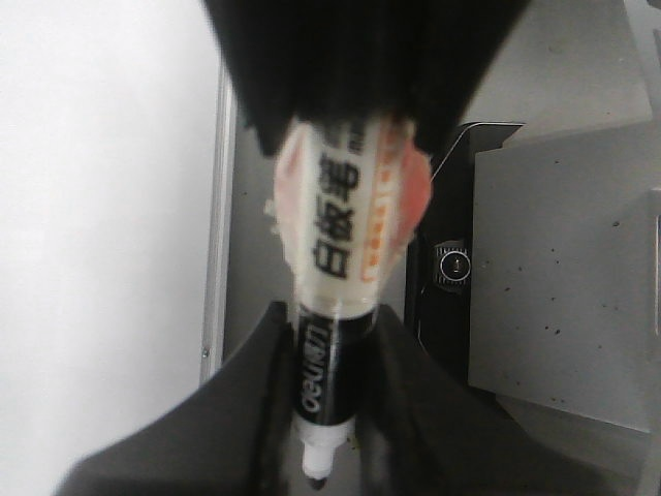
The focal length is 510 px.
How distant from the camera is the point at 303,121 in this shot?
3.27 inches

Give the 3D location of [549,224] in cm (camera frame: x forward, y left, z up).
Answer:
(61.0, -26.2, 0.0)

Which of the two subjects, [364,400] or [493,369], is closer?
[364,400]

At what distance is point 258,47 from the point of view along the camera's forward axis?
0.063 m

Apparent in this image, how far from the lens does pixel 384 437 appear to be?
0.089 metres

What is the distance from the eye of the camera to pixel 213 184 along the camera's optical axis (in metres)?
0.352

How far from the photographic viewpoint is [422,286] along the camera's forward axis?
0.893 metres

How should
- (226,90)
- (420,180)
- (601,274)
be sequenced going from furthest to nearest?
(601,274) > (226,90) > (420,180)

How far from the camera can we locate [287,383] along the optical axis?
4.03 inches

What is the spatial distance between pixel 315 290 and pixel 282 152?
0.089 ft

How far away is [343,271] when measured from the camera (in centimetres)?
9.4

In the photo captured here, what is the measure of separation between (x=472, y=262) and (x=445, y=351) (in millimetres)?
166

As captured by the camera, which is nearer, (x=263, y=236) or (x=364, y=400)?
(x=364, y=400)

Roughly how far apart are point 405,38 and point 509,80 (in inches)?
41.10

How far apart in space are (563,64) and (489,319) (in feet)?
1.927

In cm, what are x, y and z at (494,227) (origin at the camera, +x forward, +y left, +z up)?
(74.2, -23.8, -0.4)

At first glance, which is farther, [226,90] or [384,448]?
[226,90]

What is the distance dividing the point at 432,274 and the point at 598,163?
36.6cm

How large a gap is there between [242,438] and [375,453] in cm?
3.8

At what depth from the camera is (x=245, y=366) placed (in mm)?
92

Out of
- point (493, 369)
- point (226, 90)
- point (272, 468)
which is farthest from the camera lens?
point (493, 369)

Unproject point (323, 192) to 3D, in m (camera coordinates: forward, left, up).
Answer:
(0.086, 0.001, 0.006)

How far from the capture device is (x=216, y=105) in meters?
0.353
